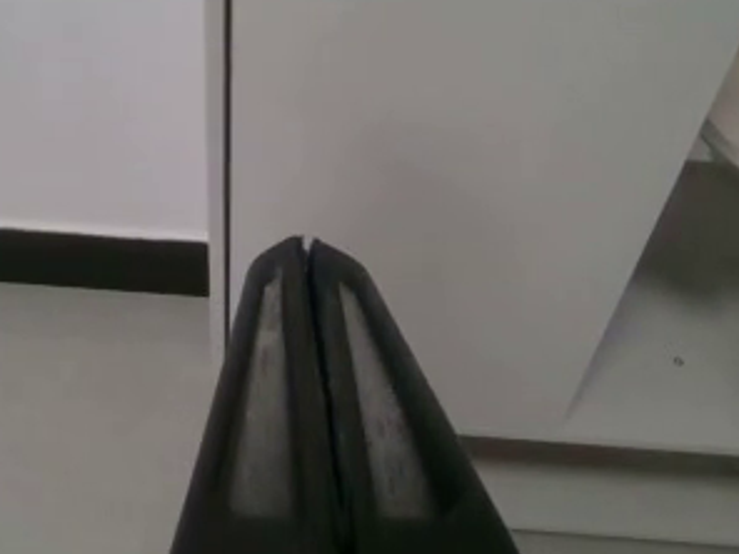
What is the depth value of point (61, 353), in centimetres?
Looks like 70.7 cm.

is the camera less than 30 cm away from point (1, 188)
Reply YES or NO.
NO

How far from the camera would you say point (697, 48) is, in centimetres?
Roughly 37.9 cm from the viewpoint.

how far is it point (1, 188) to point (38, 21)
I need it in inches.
Around 6.7 in, point to point.

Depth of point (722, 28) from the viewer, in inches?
Approximately 14.7 in.

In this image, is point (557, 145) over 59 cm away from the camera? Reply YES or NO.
NO

